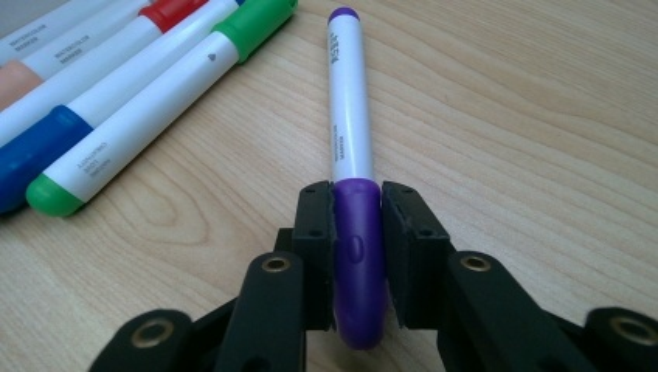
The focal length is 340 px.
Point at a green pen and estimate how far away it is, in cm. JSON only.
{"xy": [78, 174], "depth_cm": 10.7}
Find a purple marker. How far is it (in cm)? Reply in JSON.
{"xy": [359, 264], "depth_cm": 8.3}
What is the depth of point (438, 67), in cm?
15.1
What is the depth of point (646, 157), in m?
0.130
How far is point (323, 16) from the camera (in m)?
0.165
